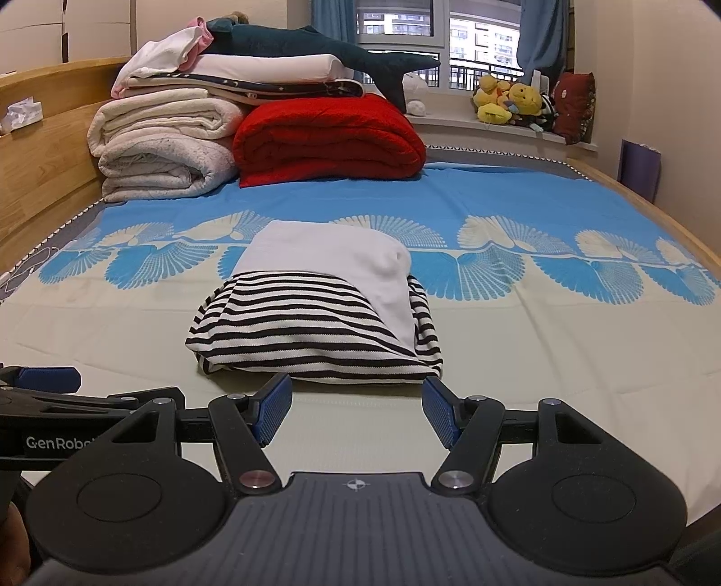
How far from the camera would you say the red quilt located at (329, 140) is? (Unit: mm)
Estimated at 868 mm.
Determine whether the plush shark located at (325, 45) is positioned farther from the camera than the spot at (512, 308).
Yes.
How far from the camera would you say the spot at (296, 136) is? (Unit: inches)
33.8 in or so.
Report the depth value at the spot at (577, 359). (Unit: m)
Roughly 0.361 m.
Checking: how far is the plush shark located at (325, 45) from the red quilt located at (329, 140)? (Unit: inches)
approx 15.4 in
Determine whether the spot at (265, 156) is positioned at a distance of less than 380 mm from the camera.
No.
